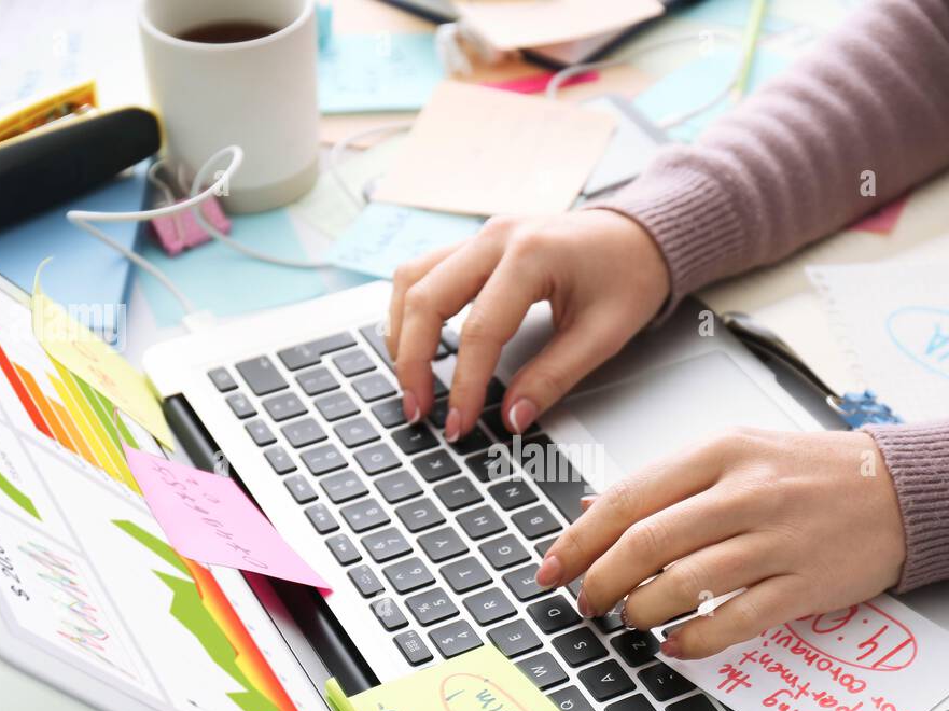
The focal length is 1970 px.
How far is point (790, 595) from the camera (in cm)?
62.8
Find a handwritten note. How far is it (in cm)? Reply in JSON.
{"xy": [838, 680], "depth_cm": 62.0}
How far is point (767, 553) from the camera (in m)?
0.631
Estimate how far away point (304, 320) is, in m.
0.744
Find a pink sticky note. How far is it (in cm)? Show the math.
Pixel: (215, 520)
Edge pixels: (124, 450), (330, 593)
Span in pixels = sqrt((330 - 124)^2 + (593 - 450)^2) = 251 px
Physical span: about 8.0 cm
Distance from the camera = focal length * physical span / span in pixels = 1970 * 8.0 / 251 = 62.8 cm
